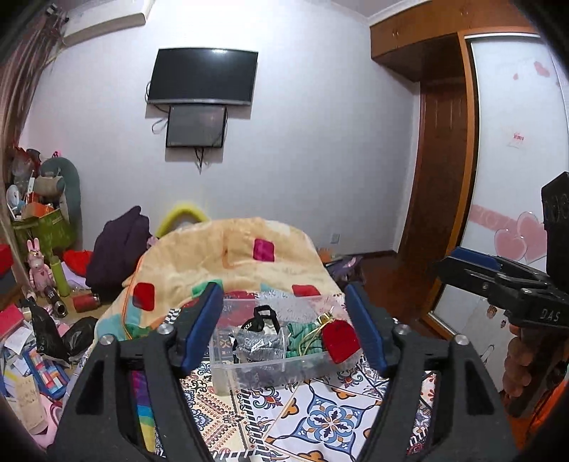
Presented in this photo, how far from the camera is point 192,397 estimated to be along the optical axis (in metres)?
0.225

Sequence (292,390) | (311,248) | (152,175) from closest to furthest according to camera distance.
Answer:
(292,390) < (311,248) < (152,175)

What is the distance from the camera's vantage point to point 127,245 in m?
0.674

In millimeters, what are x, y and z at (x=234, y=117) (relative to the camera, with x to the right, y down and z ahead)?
(-348, -778, 1344)

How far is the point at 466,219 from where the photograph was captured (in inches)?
38.12

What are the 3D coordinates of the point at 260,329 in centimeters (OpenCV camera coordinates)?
(-4.1, 17.0, 34.2)

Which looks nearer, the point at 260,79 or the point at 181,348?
the point at 181,348

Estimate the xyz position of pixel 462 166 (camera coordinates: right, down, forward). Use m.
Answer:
(1.568, -0.555, 1.402)

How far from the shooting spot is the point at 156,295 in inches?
22.35

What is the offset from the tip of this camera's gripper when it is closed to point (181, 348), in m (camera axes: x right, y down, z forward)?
(-0.041, 0.012, -0.060)

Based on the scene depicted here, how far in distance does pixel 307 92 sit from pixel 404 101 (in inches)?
44.87

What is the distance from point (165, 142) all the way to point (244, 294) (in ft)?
4.089

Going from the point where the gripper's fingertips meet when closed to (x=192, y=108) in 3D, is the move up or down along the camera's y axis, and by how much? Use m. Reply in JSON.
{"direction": "up", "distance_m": 0.817}

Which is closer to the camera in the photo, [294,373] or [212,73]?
[294,373]

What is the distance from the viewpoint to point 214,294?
10.8cm

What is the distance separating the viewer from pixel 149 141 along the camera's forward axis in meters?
1.197

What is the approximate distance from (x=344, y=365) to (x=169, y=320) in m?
0.392

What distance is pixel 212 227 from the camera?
80.2cm

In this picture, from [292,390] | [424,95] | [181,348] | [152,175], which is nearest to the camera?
[181,348]

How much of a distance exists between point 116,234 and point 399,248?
2.492 m

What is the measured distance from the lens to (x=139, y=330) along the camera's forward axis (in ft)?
1.467

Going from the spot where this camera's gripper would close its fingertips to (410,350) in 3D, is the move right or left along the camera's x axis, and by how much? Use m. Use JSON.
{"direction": "right", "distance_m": 0.050}

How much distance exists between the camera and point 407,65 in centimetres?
139.2

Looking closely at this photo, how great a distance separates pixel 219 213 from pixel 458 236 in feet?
5.291

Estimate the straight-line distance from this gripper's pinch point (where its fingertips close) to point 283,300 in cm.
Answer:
31.1

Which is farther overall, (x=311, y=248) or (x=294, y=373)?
(x=311, y=248)

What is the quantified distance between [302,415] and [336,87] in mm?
1951
